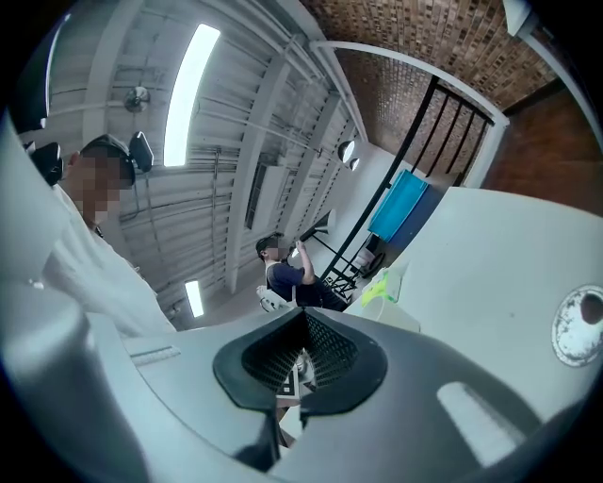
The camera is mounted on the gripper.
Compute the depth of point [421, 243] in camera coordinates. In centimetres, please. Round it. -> 38 centimetres
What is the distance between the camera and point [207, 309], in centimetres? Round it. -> 319 centimetres
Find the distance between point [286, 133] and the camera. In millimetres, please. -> 2470 millimetres
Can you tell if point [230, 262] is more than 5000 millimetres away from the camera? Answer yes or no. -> no
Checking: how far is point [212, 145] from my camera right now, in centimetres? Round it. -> 158 centimetres
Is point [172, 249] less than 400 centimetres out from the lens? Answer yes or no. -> yes
